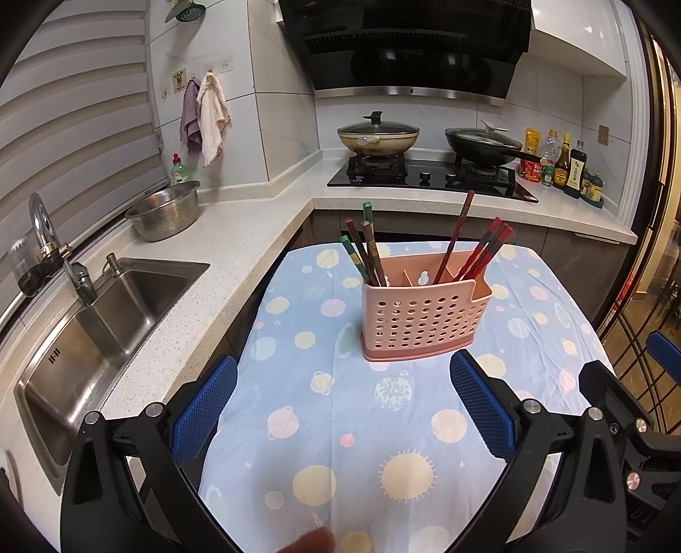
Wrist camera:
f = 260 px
Input: Tell me the distance between the camera and point (390,471). Use cm. A rough figure will do.
Output: 24 cm
Input: How far from the camera would you say point (460,292) is in cm? A rough figure will do.
Output: 30 cm
Input: For point (149,300) and point (398,146), which is farther from the camera?
Output: point (398,146)
Input: Camera-wise, point (435,431) or point (274,61), which is closer?
Output: point (435,431)
Input: Say how far point (390,471) is from point (149,300). Use cm. A rough figure will do.
Output: 72 cm
